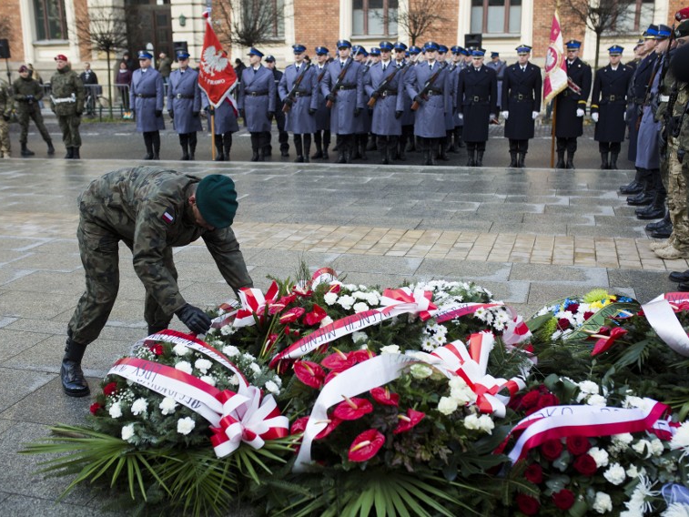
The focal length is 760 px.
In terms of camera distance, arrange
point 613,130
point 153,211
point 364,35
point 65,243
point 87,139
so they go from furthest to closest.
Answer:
point 364,35
point 87,139
point 613,130
point 65,243
point 153,211

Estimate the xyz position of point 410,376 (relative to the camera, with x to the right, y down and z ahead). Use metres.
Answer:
(0.25, 0.44, 2.81)

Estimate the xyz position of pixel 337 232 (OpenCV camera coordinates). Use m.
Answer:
(-0.07, -0.26, 7.63)

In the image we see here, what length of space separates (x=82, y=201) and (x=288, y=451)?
5.79 feet

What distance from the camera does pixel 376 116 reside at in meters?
13.7

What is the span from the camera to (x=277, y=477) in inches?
108

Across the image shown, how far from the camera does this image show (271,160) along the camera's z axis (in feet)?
47.2

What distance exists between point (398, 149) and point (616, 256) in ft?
27.7

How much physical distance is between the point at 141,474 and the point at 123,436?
0.17m

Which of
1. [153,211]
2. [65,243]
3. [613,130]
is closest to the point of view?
[153,211]

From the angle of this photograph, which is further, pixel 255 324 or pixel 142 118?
pixel 142 118

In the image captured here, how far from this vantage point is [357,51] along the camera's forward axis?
14335 millimetres

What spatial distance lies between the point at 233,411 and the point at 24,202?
7.95m

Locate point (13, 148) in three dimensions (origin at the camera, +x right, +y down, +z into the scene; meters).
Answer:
(-7.57, -2.51, 17.43)

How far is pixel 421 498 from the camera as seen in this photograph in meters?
2.51

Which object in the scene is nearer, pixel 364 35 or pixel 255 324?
pixel 255 324

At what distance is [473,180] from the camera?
425 inches

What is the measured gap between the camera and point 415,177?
11231 millimetres

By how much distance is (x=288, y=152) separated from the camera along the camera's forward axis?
15754 mm

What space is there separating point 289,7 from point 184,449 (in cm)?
2715

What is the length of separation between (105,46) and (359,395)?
26.5m

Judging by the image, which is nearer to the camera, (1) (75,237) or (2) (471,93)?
(1) (75,237)

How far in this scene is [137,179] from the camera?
3620mm
